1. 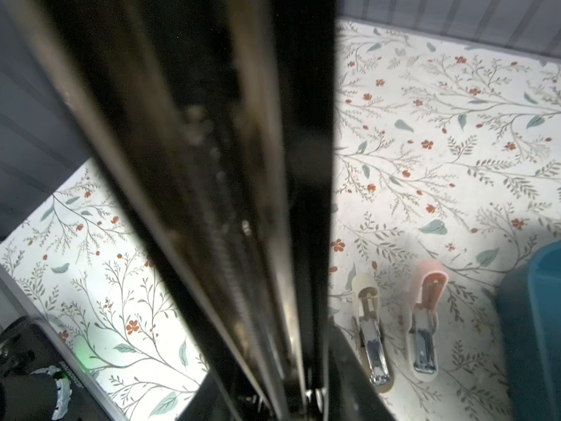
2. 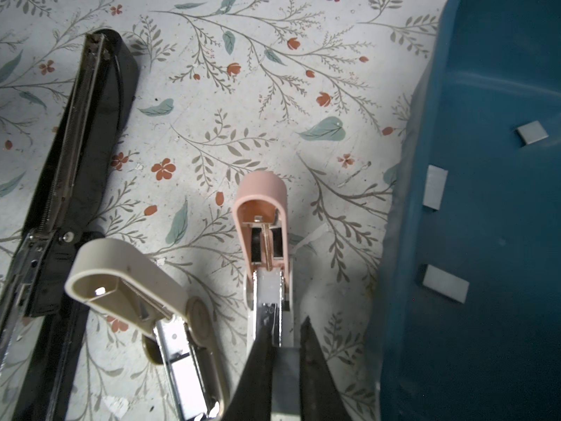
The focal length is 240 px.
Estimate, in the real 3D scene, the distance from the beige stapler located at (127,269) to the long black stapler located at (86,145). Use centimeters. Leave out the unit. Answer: 10.6
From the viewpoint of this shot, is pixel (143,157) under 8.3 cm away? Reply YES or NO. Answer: NO
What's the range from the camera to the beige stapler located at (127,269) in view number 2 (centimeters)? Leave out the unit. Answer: 9.7
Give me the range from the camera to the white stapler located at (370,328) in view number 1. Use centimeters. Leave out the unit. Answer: 24.0
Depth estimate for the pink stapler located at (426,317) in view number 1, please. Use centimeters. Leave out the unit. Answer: 23.5
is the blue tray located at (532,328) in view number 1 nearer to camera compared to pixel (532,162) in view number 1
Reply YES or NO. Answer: YES
